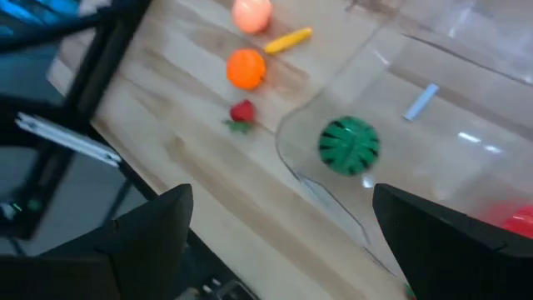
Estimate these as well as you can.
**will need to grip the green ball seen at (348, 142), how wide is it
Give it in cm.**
5.9 centimetres

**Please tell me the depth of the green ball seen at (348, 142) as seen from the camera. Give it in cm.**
26.9 centimetres

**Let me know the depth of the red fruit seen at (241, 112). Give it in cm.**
35.2 centimetres

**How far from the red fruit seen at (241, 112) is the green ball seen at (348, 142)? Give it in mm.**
146 millimetres

